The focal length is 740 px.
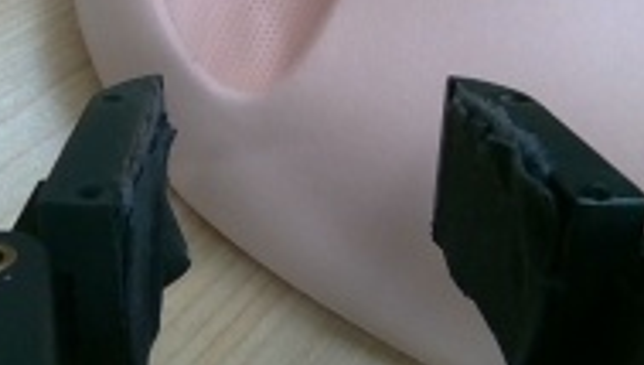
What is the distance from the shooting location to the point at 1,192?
15.5 centimetres

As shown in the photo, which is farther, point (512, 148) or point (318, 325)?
point (318, 325)

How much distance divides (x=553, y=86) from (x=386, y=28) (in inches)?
1.32

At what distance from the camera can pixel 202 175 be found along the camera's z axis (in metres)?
0.161

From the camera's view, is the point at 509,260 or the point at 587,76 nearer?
the point at 509,260

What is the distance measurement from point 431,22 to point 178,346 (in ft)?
0.290

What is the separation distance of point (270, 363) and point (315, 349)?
0.040 feet

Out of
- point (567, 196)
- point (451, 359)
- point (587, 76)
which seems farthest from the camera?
point (451, 359)

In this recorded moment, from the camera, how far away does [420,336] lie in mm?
173

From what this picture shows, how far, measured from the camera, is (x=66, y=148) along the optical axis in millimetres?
83

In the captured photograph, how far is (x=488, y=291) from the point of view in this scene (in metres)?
0.092

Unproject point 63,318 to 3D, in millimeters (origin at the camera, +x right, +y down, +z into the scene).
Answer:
(-27, 14, 75)

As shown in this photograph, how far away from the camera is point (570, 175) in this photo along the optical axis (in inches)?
3.17

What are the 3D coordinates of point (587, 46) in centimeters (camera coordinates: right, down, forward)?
(5.1, -2.7, 14.8)

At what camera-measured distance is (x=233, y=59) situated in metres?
0.165

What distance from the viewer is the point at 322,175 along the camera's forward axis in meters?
0.153

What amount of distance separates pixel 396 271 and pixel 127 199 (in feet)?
0.308

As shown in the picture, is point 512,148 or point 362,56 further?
point 362,56

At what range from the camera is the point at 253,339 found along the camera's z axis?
174 millimetres

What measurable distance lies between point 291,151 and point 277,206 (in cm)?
1.3

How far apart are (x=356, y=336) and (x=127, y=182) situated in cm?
11.9

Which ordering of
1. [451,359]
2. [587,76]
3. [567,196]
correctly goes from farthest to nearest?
1. [451,359]
2. [587,76]
3. [567,196]

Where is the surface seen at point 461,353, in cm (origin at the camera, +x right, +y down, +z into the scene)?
(3.1, 3.8, 17.6)
